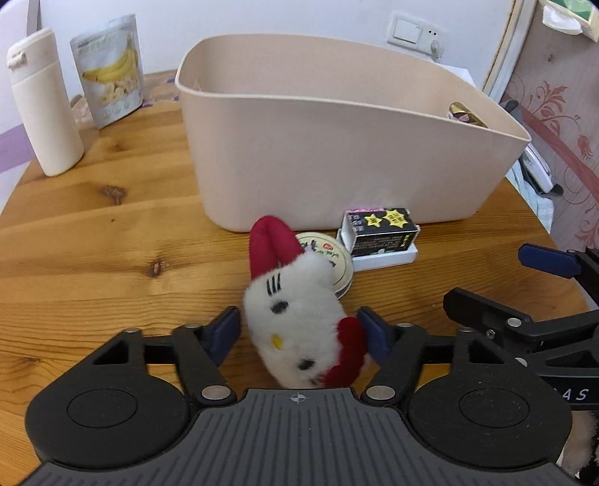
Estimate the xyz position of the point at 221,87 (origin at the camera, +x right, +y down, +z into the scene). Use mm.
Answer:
(-82, -169, 258)

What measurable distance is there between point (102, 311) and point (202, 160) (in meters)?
0.126

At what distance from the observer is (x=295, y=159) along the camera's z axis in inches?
5.76

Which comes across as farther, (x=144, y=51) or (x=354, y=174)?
(x=144, y=51)

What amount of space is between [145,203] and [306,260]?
0.170 m

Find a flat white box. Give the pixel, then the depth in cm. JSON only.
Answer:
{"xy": [386, 258], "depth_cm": 19.7}

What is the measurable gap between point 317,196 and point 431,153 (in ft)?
0.257

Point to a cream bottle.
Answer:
(41, 101)

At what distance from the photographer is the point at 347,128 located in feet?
0.431

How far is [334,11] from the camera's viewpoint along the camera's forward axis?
0.422 m

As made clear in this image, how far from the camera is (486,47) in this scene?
1.658 feet

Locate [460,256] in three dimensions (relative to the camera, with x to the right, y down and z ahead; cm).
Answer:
(14.9, 1.1, 22.6)

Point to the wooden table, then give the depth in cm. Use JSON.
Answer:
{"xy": [112, 232], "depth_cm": 19.7}

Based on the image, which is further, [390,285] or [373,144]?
[390,285]

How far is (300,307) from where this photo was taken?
11.7cm

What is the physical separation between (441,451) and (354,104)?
13.5 centimetres

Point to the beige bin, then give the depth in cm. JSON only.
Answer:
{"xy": [337, 161], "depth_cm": 15.1}

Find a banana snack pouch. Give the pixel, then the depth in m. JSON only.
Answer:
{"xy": [109, 71], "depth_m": 0.255}

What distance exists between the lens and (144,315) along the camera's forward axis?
0.528 feet

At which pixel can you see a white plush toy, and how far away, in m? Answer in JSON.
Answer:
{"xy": [296, 318], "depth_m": 0.115}

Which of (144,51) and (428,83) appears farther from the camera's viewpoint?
(144,51)

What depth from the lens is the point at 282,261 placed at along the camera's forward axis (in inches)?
6.11

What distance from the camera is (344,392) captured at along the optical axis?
61 millimetres
